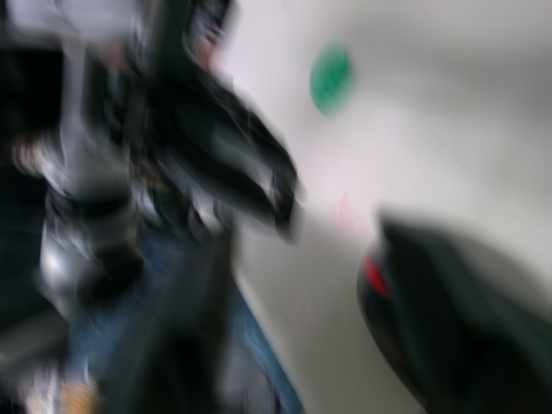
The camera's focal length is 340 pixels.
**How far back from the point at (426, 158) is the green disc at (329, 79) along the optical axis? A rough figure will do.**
Approximately 9 cm

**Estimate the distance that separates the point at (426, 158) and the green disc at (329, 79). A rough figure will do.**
Approximately 13 cm

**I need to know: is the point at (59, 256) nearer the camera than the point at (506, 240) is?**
No

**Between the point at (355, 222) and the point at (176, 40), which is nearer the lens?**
The point at (176, 40)

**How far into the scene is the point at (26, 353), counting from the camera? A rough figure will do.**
Approximately 26 cm

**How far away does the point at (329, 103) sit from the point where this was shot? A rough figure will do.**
Approximately 29 cm

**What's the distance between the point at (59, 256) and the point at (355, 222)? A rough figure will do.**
Approximately 24 cm

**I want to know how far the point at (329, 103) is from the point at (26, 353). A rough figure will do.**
Approximately 31 cm

